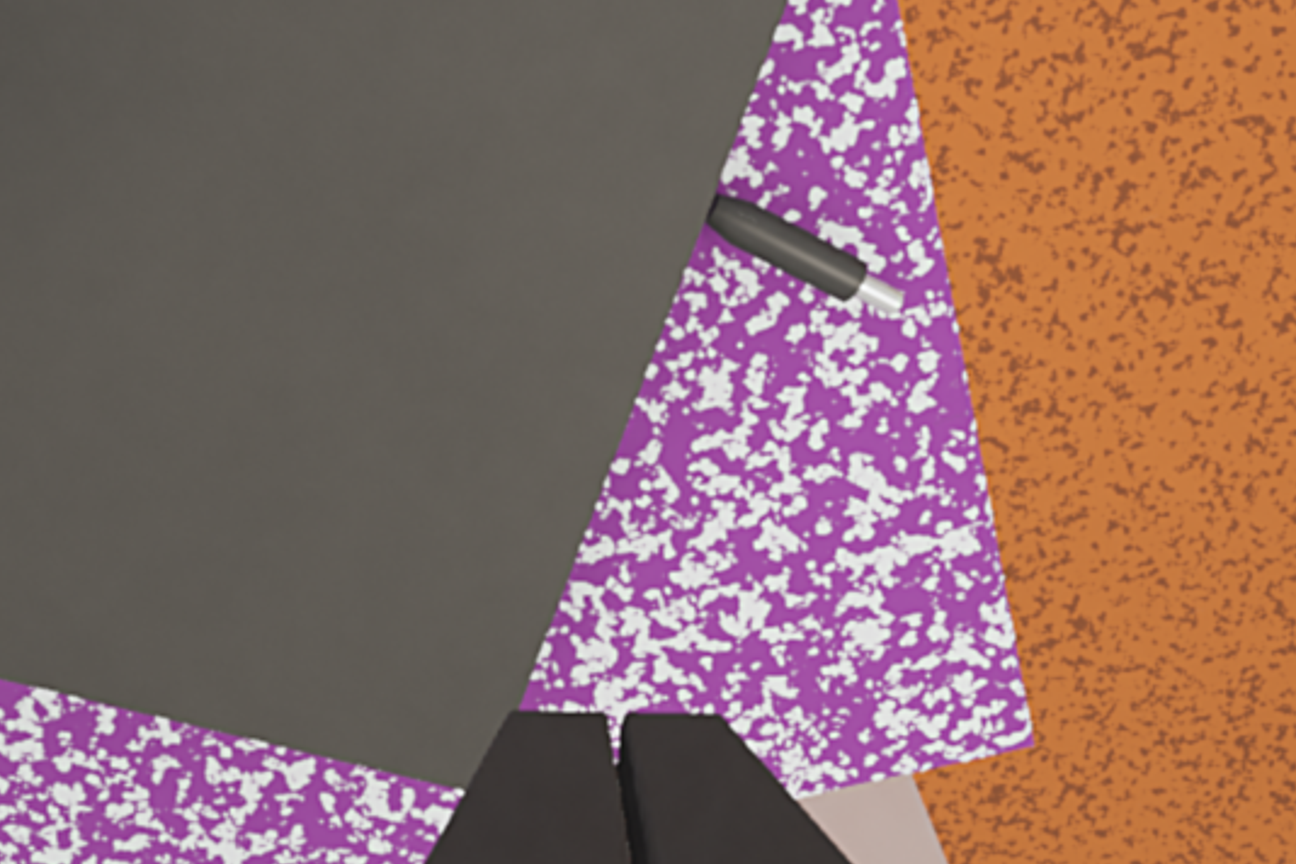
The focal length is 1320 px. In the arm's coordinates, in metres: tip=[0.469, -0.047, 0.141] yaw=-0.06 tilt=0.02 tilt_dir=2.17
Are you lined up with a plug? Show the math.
Plug: pixel (799, 253)
Where the gripper would land: (538, 136)
Error right in the image ≈ 0.055 m
Error up in the image ≈ -0.028 m
Image right, in the arm's axes = (cos(yaw), sin(yaw)) = (cos(-0.06), sin(-0.06)) = (0.998, -0.060)
Image up, in the arm's axes = (-sin(yaw), cos(yaw)) = (0.060, 0.998)
Move = error right × image right + error up × image up = 0.055 × (0.998, -0.060) + (-0.028) × (0.060, 0.998) = (0.053, -0.031) m
Target = tip + move = (0.469, -0.047) + (0.053, -0.031) = (0.522, -0.078) m
Length of the move = √(0.053² + (-0.031)²) = 0.061 m
Lined up (within 0.02 m)? 0.061 ≥ 0.02, so no
